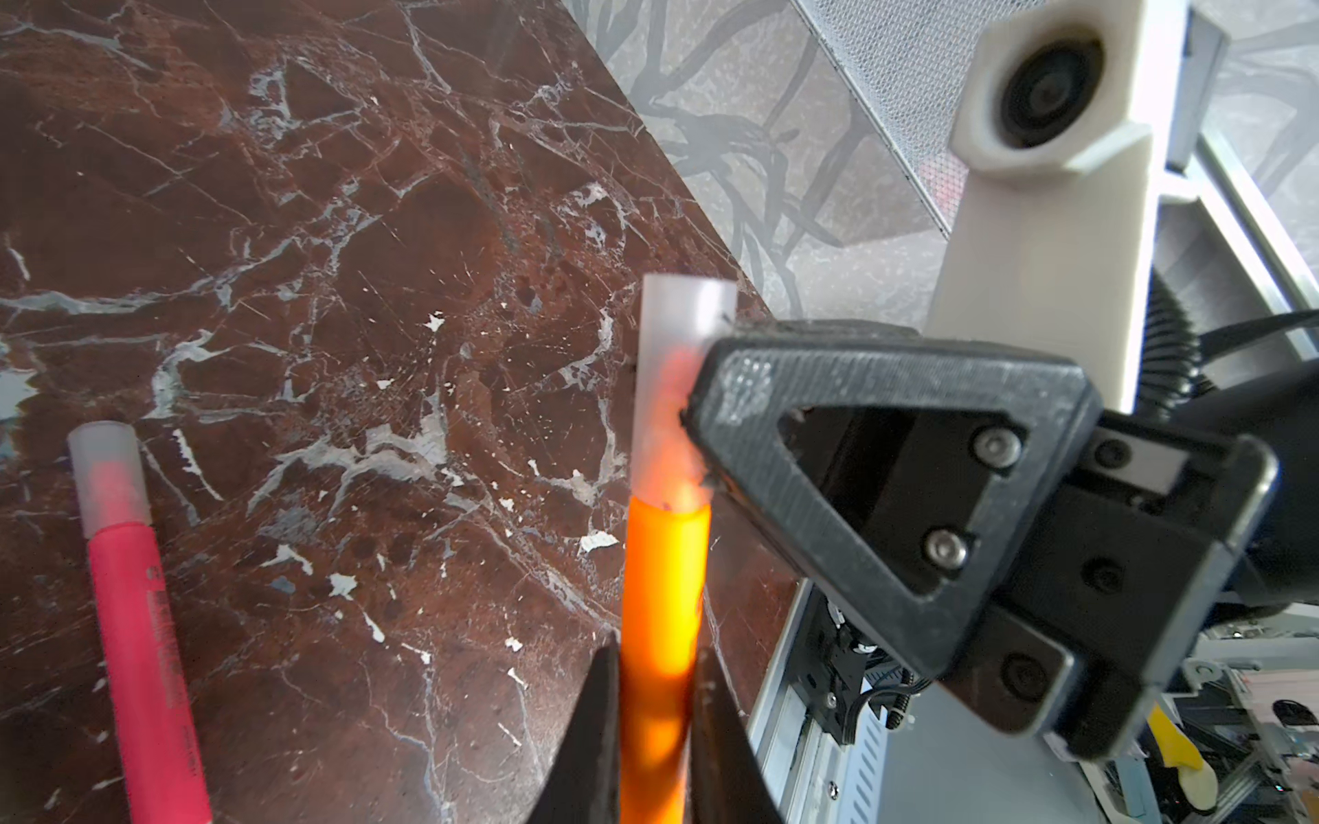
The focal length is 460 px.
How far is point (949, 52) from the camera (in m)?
0.469
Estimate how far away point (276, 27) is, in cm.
28.9
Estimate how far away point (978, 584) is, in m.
0.091
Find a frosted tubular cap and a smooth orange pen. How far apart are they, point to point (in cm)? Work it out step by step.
Frosted tubular cap: at (679, 401), depth ≈ 7.3 cm
Smooth orange pen: at (661, 630), depth ≈ 7.7 cm
Difference across the image ≈ 3.6 cm
Depth difference = 7.7 - 7.3 = 0.4 cm
Distance = √(difference across the image² + depth difference²) = √(3.6² + 0.4²) = 3.6 cm
